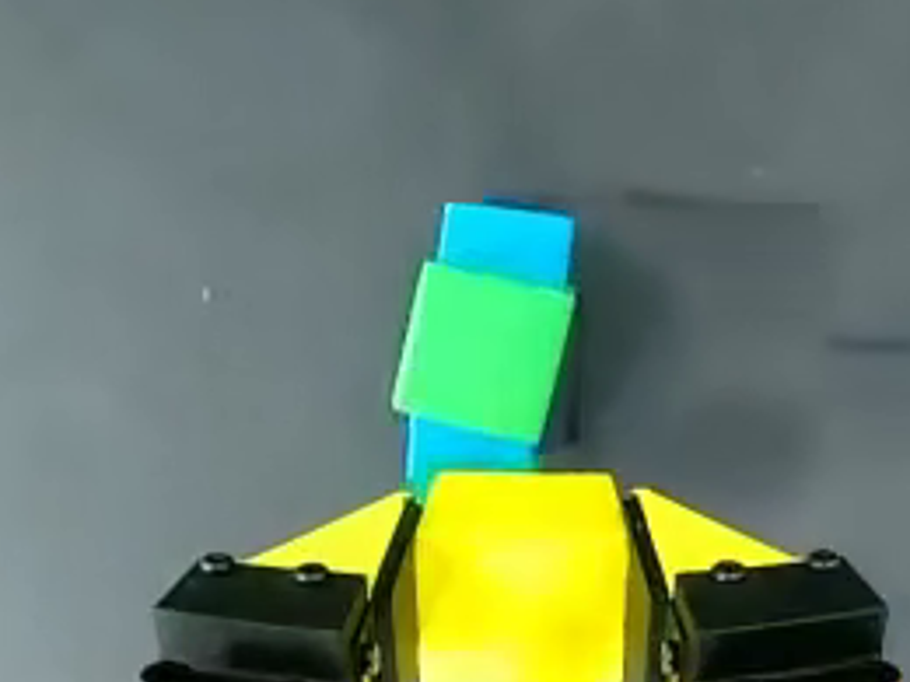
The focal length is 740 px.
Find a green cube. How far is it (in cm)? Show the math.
Pixel: (481, 354)
Edges: (409, 334), (559, 368)
Size in the image = sqrt((559 - 409)**2 + (368 - 334)**2) = 154 px
Physical size ~ 2.9 cm
Distance = focal length * physical size / size in the image = 740 * 2.9 / 154 = 13.9 cm
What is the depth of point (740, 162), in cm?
19.5
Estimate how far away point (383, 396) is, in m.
0.199
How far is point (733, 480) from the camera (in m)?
0.194
